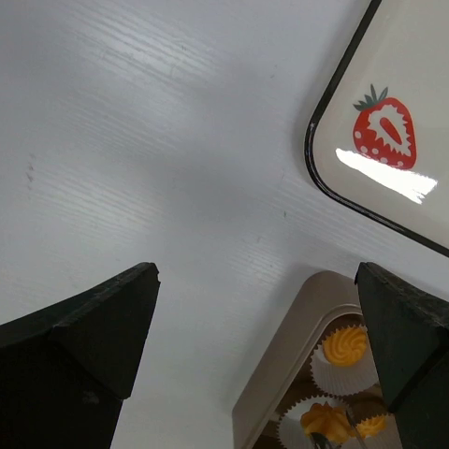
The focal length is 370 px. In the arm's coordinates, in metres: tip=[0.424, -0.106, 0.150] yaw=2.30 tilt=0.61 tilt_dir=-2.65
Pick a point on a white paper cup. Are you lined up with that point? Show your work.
White paper cup: pixel (288, 435)
Spot straight below the gripper: (235, 200)
Error right in the image ≈ 0.040 m
Error up in the image ≈ -0.217 m
Image right, in the arm's axes = (cos(yaw), sin(yaw)) = (cos(2.30), sin(2.30)) = (-0.666, 0.746)
Image up, in the arm's axes = (-sin(yaw), cos(yaw)) = (-0.746, -0.666)
Move = error right · image right + error up · image up = 0.040 · (-0.666, 0.746) + (-0.217) · (-0.746, -0.666) = (0.135, 0.174) m
Target = tip + move = (0.424, -0.106) + (0.135, 0.174) = (0.559, 0.068) m
Length of the move = √(0.135² + 0.174²) = 0.220 m
Lined up (within 0.02 m)? 0.220 ≥ 0.02, so no
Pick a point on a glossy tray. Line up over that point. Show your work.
Glossy tray: pixel (438, 133)
Spot straight below the gripper: (235, 200)
Error right in the image ≈ 0.156 m
Error up in the image ≈ 0.047 m
Image right, in the arm's axes = (cos(yaw), sin(yaw)) = (cos(2.30), sin(2.30)) = (-0.666, 0.746)
Image up, in the arm's axes = (-sin(yaw), cos(yaw)) = (-0.746, -0.666)
Move = error right · image right + error up · image up = 0.156 · (-0.666, 0.746) + 0.047 · (-0.746, -0.666) = (-0.139, 0.085) m
Target = tip + move = (0.424, -0.106) + (-0.139, 0.085) = (0.285, -0.021) m
Length of the move = √((-0.139)² + 0.085²) = 0.163 m
Lined up to begin with (within 0.02 m)? 0.163 ≥ 0.02, so no
